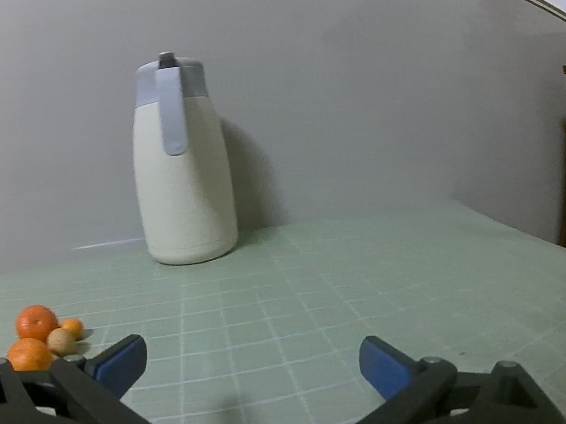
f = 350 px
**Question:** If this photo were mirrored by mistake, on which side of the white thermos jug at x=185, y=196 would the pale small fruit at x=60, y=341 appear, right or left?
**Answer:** right

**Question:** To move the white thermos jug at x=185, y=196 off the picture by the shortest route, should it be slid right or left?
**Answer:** left

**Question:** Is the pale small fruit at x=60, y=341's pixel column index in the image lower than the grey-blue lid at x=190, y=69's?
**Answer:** yes

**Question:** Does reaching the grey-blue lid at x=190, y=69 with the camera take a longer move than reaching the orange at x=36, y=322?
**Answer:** yes

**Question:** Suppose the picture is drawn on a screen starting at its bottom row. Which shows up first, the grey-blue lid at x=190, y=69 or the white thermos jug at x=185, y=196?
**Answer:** the white thermos jug

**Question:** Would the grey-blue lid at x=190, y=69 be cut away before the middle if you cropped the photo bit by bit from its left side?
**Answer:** yes

